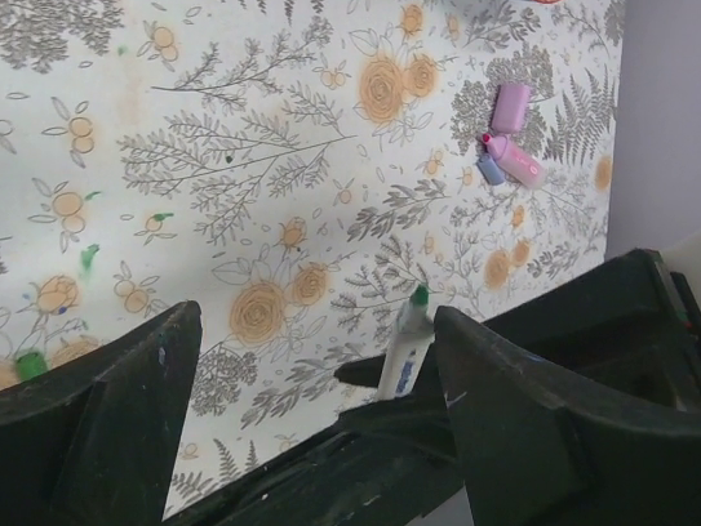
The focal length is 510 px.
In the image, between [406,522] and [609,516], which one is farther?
[406,522]

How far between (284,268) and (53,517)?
25.5cm

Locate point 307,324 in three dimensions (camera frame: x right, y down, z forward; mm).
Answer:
(-29, 41, 342)

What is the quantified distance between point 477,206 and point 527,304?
10.05 inches

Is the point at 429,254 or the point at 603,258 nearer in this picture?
the point at 429,254

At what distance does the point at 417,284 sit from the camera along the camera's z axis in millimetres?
411

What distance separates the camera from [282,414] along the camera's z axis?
34.3 cm

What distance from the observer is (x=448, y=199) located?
0.41 metres

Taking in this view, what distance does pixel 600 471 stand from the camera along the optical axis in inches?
2.50

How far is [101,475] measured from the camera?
0.268 feet

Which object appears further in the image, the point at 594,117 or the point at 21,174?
the point at 594,117

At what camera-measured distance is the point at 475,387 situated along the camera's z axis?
0.11 metres

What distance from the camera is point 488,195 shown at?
452 mm

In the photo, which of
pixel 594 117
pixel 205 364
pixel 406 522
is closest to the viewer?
pixel 205 364

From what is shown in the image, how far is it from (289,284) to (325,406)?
103 millimetres

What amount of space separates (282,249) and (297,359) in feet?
0.26

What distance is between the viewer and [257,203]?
0.976 ft

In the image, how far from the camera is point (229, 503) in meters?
0.33

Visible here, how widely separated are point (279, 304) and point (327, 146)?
4.18 inches

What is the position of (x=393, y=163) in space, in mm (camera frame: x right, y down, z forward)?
(30, -72, 366)

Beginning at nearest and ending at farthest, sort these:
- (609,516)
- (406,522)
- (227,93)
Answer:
1. (609,516)
2. (227,93)
3. (406,522)

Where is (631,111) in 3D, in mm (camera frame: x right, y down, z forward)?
(333, -180, 612)

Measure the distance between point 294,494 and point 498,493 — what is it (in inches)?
12.00
